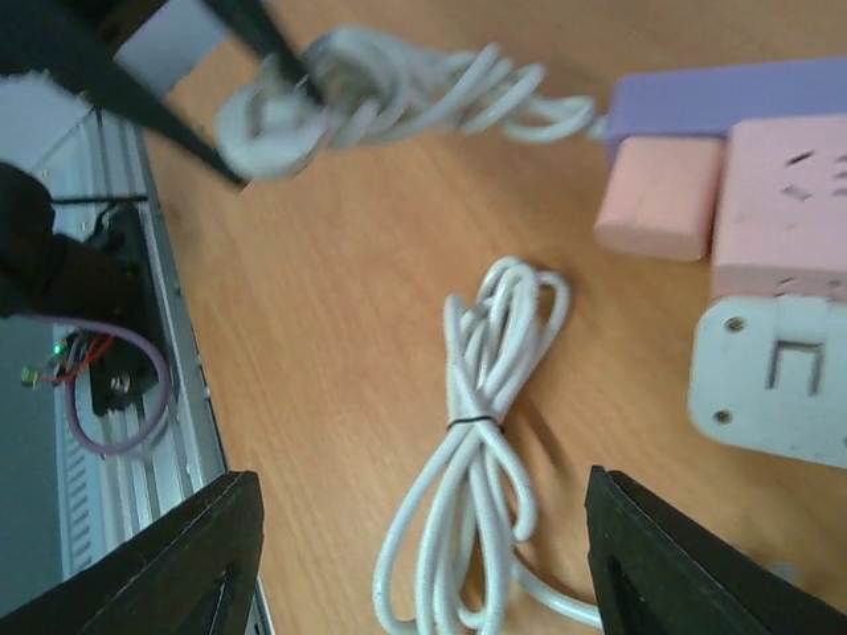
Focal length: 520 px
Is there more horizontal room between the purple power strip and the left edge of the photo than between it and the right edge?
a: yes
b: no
a

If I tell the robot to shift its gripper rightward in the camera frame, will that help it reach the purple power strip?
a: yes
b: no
a

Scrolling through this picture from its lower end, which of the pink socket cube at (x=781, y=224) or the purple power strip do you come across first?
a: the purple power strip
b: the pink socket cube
b

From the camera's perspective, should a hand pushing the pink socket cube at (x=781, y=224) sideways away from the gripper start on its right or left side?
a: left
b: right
a

